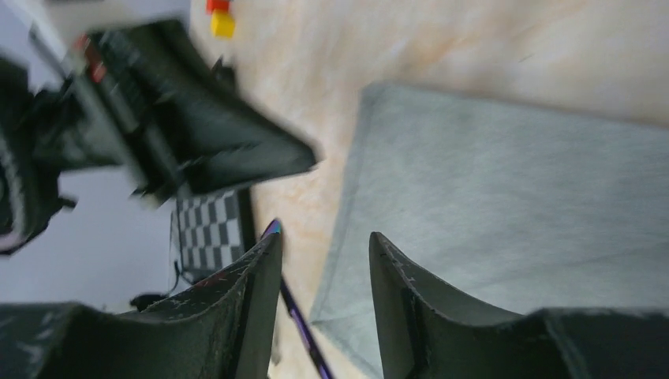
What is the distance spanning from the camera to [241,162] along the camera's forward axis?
0.674 feet

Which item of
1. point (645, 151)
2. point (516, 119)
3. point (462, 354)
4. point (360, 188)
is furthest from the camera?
point (360, 188)

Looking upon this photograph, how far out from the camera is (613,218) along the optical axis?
0.16 m

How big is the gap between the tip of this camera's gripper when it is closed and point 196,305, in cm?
8.1

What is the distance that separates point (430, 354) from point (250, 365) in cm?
5.3

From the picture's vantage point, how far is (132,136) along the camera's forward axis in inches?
7.54

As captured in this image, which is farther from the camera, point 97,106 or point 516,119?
point 516,119

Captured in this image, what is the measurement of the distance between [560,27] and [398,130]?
119 mm

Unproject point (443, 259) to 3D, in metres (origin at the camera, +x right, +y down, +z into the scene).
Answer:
(0.076, 0.047, 0.239)

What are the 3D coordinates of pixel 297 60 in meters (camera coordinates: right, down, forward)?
(-0.040, -0.142, 0.367)

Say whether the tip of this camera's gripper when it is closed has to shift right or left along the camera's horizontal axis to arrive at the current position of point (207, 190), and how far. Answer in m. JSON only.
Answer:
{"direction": "left", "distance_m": 0.074}

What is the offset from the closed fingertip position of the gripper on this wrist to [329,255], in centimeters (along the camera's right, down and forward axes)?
(-0.2, 4.4, 20.0)

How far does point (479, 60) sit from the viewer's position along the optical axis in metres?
0.21

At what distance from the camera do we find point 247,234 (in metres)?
0.47

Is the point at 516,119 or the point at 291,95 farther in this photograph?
the point at 291,95

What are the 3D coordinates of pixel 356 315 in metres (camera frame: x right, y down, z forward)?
(0.020, 0.117, 0.323)

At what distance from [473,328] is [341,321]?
1.045ft

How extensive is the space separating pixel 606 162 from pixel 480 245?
8.2cm

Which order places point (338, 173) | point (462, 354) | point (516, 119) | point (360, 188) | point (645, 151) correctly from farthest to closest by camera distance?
point (338, 173) → point (360, 188) → point (516, 119) → point (645, 151) → point (462, 354)

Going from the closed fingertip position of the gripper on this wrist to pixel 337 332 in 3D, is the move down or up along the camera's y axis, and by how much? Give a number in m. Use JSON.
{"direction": "down", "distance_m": 0.123}

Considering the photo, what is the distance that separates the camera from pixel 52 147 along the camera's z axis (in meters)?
0.22

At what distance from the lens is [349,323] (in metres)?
0.33

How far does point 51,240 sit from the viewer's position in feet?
2.27

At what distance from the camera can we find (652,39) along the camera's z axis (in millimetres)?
151

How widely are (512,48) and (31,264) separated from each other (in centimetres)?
90.7

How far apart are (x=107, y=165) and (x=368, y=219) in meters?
0.20

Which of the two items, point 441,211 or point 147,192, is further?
point 441,211
